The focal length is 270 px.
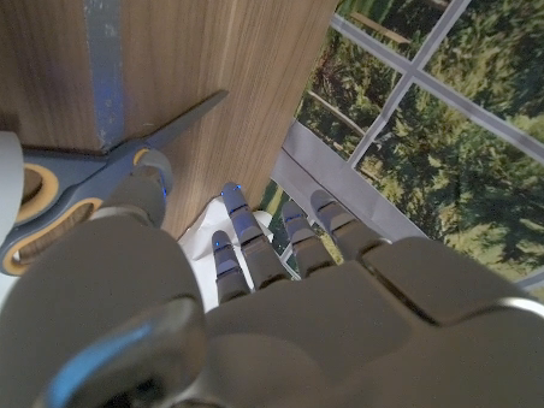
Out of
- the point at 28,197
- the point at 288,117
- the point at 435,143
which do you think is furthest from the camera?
the point at 288,117

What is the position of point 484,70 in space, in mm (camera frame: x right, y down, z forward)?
(178, -104, 255)

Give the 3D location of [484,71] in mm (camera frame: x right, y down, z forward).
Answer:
(178, -103, 255)

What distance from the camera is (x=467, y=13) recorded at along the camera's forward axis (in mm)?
253

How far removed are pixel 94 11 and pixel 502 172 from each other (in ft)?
1.092

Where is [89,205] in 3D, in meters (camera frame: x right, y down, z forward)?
(-0.133, 0.001, 0.181)

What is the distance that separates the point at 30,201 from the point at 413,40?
33.9cm

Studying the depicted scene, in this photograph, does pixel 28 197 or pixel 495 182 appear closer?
pixel 28 197

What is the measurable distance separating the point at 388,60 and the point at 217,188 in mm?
225

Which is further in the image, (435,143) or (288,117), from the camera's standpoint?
(288,117)

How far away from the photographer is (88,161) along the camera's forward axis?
0.156 meters

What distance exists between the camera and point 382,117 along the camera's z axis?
1.069ft

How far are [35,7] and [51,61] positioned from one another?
21 mm

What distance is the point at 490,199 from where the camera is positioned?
281mm

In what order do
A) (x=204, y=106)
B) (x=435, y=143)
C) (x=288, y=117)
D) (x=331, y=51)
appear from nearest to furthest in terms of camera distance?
1. (x=204, y=106)
2. (x=435, y=143)
3. (x=331, y=51)
4. (x=288, y=117)

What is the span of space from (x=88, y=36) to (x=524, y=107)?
0.322 m

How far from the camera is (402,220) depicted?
13.45 inches

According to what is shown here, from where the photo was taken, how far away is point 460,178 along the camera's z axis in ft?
0.958

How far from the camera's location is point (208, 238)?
1.064ft

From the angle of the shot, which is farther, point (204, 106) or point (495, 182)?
point (495, 182)

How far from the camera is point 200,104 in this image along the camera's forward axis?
0.221 metres

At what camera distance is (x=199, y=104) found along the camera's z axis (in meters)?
0.222

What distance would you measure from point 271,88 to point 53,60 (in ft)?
0.701
